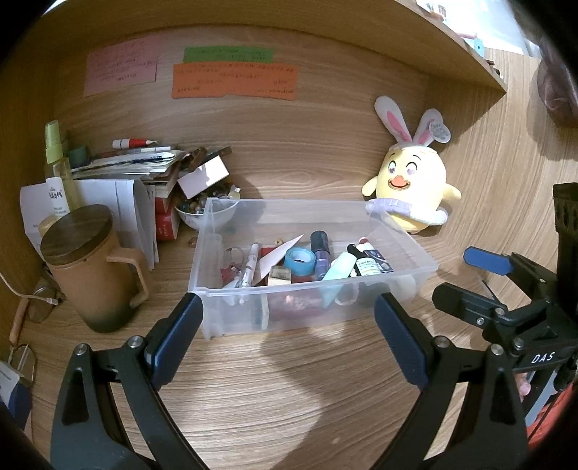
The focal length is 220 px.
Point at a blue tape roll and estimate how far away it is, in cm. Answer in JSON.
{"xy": [300, 260], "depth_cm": 30.0}
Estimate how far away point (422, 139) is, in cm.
36.5
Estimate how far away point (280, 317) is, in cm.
20.1
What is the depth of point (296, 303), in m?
0.190
